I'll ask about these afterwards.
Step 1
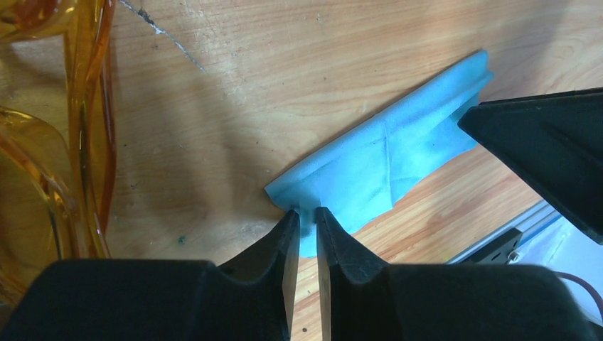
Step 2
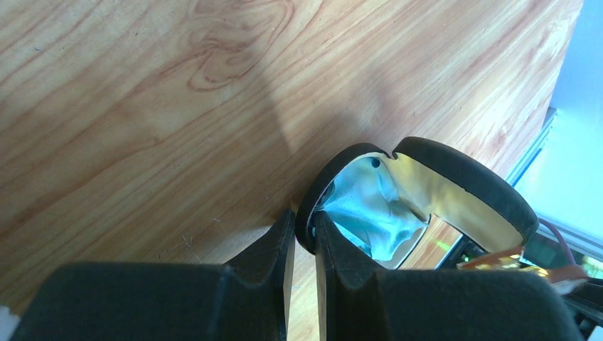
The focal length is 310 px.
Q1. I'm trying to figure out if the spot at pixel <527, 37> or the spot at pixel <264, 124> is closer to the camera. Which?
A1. the spot at pixel <264, 124>

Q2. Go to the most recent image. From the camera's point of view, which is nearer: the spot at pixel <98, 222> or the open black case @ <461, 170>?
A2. the spot at pixel <98, 222>

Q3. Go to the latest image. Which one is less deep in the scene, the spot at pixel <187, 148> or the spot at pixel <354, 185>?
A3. the spot at pixel <187, 148>

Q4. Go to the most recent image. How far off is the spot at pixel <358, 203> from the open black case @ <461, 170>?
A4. approximately 4.8 centimeters

